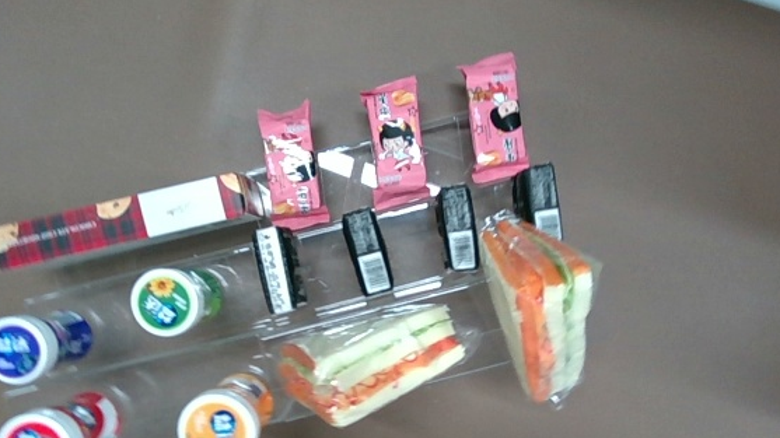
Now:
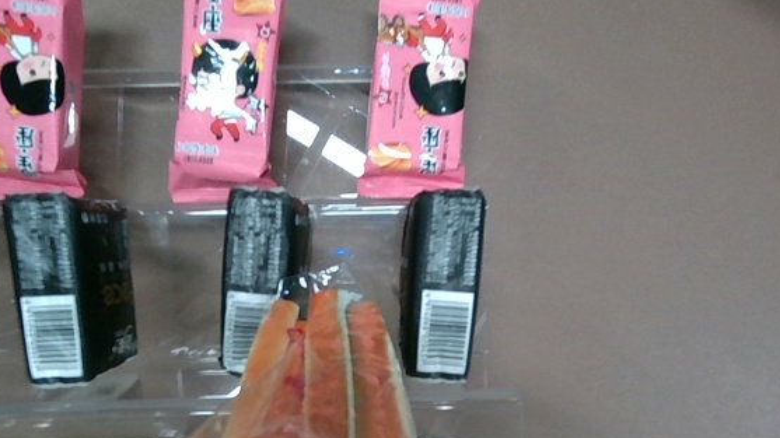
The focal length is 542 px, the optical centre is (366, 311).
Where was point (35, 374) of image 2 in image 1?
[369, 291]
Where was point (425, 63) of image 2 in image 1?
[496, 107]
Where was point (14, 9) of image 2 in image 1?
[287, 132]
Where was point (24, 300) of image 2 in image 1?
[359, 258]
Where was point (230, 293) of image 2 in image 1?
[449, 234]
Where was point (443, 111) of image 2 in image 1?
[511, 129]
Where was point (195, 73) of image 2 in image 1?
[381, 140]
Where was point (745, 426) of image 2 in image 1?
[727, 267]
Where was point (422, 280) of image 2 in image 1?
[533, 208]
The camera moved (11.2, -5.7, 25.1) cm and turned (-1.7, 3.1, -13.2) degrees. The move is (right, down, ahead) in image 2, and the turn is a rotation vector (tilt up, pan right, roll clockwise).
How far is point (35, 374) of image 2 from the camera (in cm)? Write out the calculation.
Same point in image 1: (369, 291)
Lens distortion: small
Corrected for the turn = (369, 291) rotated by (1.7, -3.1, 13.2) degrees = (346, 273)
Shift in x = 346 − 35 = 311 px
Pixels from centre = 346 − 366 = -20 px
Depth = (focal length × move right − pixels from centre × move ahead) ÷ shift = (542 × 11.2 − (-20) × 25.1) ÷ 311 = (6070.4 − (-502)) ÷ 311 = 6572.4 ÷ 311 = 21.1 cm
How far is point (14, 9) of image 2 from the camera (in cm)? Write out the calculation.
Same point in image 1: (287, 132)
Lens distortion: small
Corrected for the turn = (287, 132) rotated by (1.7, -3.1, 13.2) degrees = (302, 96)
Shift in x = 302 − 14 = 288 px
Pixels from centre = 302 − 366 = -64 px
Depth = (focal length × move right − pixels from centre × move ahead) ÷ shift = (542 × 11.2 − (-64) × 25.1) ÷ 288 = (6070.4 − (-1606.4)) ÷ 288 = 7676.8 ÷ 288 = 26.7 cm
